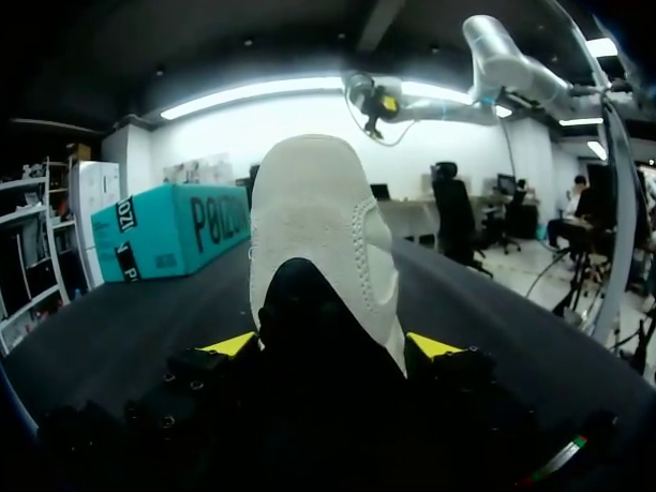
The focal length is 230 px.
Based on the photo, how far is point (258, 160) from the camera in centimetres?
294.2

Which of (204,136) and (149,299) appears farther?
(204,136)

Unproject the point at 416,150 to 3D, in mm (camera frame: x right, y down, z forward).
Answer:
(1356, -1487, 3100)

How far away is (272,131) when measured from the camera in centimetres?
289.5

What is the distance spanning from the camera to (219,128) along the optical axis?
281.9 centimetres

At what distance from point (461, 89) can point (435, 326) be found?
3.925 meters

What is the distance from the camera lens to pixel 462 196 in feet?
5.327

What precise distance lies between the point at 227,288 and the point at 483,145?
4611 mm

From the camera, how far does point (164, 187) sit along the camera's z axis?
0.943 ft

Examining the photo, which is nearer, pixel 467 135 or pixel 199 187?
pixel 199 187

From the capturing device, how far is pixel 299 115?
2.881m

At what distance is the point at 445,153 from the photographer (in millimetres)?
3144

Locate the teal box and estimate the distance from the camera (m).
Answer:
(177, 232), 0.309 m

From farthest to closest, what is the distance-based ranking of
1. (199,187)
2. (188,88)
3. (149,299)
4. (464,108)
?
(188,88)
(464,108)
(199,187)
(149,299)

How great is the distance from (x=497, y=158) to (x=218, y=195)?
476.4 cm

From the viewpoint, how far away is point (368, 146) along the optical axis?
3.034 m

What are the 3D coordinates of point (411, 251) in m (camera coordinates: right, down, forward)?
(0.136, 0.008, 0.354)

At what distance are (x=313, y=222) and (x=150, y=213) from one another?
1.228 ft
